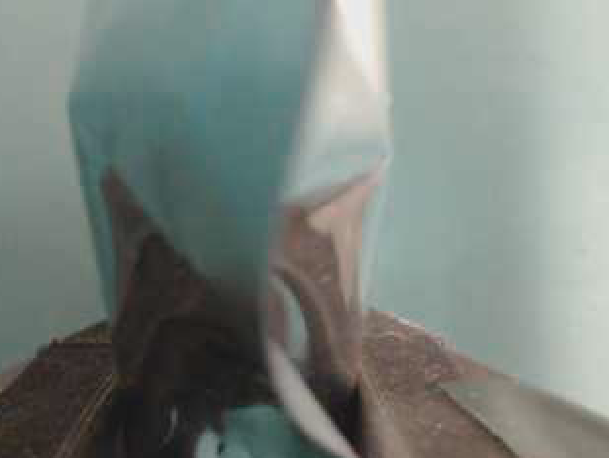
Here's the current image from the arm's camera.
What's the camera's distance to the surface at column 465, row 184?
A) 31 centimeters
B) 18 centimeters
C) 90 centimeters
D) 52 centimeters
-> B) 18 centimeters
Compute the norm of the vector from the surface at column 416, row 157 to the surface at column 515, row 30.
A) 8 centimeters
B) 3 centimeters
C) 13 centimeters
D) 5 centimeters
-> B) 3 centimeters
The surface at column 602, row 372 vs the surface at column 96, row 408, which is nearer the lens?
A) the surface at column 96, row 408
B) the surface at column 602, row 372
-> A) the surface at column 96, row 408
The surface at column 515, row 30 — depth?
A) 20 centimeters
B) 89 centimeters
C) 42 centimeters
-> A) 20 centimeters
